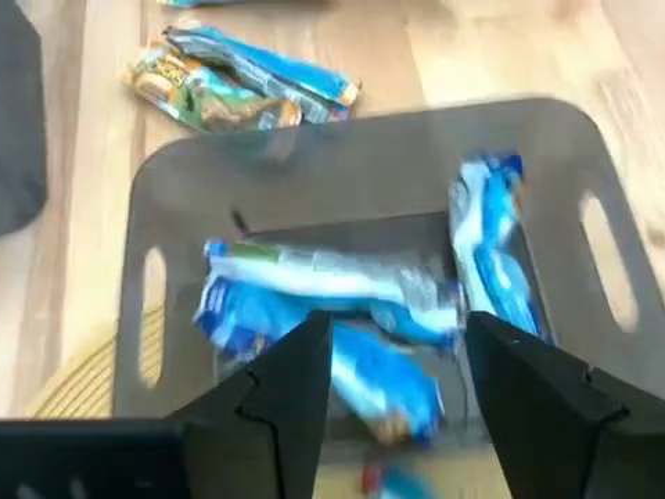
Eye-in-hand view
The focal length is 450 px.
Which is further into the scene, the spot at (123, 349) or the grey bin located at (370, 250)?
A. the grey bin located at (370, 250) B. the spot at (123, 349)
A.
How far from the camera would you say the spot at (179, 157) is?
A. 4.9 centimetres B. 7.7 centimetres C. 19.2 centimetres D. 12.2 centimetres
C.
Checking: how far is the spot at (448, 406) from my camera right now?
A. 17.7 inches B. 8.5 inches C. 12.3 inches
B.
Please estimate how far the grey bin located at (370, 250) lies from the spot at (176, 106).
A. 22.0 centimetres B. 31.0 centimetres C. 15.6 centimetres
C.
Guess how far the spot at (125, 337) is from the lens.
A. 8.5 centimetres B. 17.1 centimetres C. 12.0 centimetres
B.
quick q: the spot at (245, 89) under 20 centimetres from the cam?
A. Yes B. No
B.
